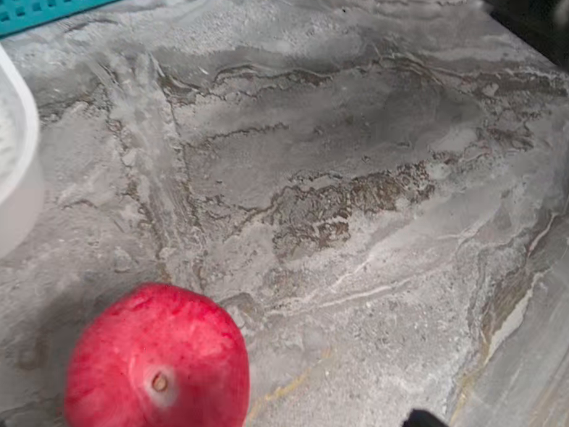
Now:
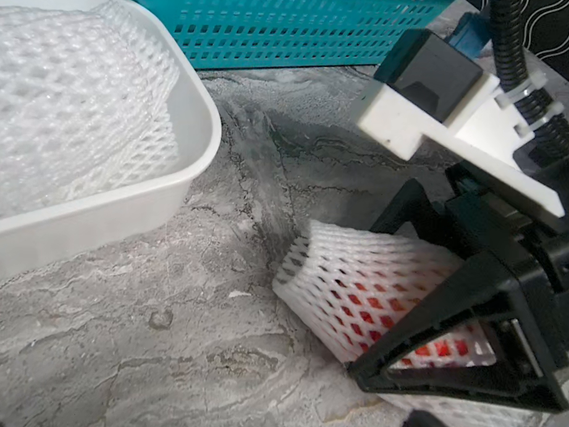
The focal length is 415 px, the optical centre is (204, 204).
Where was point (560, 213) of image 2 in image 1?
moved
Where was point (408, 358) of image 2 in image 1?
moved
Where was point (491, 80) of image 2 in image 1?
moved
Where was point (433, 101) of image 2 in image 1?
moved
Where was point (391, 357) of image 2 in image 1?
moved
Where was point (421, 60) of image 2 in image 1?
moved
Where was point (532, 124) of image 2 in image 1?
moved
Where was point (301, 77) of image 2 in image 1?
out of view
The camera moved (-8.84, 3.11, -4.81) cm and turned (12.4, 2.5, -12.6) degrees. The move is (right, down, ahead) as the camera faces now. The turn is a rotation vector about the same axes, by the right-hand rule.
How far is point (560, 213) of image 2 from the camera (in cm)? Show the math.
Same point in image 1: it moved, so can't triangulate
Depth ≈ 16.3 cm
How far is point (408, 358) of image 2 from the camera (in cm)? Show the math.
Same point in image 1: it moved, so can't triangulate
Depth ≈ 19.5 cm
